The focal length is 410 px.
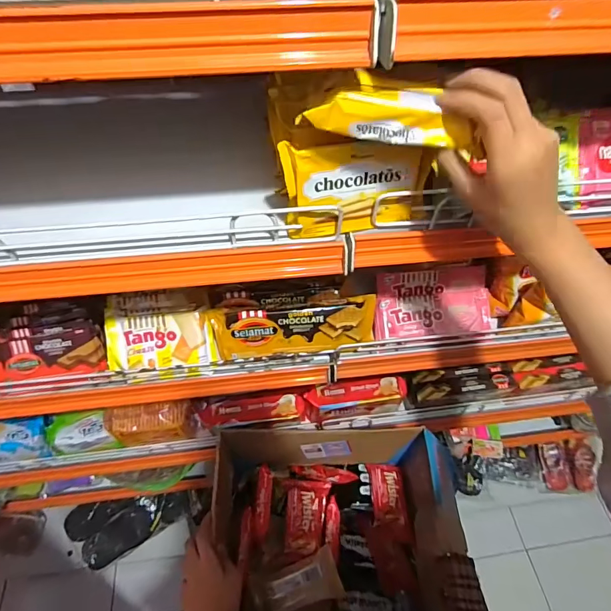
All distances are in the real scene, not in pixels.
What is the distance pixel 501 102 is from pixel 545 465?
50.33 inches

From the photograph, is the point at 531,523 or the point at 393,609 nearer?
the point at 393,609

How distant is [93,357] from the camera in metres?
0.566

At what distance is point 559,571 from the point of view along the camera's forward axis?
117.9cm

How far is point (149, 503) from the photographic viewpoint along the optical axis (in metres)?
1.124

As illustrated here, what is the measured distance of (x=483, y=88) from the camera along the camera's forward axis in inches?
10.74

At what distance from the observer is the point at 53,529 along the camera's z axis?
1199 mm

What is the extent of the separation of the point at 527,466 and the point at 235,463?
905 mm

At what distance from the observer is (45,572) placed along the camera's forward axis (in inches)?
47.21

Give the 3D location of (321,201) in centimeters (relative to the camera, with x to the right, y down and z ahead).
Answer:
(1.4, -9.6, 38.2)

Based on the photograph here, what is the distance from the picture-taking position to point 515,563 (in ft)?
4.043

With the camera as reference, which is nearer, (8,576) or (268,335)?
(268,335)

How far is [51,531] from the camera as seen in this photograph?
3.915 ft

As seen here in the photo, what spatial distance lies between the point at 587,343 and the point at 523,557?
1.227 meters

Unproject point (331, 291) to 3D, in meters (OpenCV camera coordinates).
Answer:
(0.039, -0.020, 0.609)

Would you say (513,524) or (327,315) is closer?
(327,315)

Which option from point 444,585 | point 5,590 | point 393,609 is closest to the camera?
point 444,585

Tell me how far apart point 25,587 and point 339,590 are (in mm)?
1048

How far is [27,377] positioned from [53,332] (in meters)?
0.068

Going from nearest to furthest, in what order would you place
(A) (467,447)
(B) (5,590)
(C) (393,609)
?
1. (C) (393,609)
2. (A) (467,447)
3. (B) (5,590)

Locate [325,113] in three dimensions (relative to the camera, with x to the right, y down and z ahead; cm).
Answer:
(1.5, -13.7, 29.6)

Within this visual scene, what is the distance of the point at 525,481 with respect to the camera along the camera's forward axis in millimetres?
1247

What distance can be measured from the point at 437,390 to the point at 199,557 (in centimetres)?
50.1
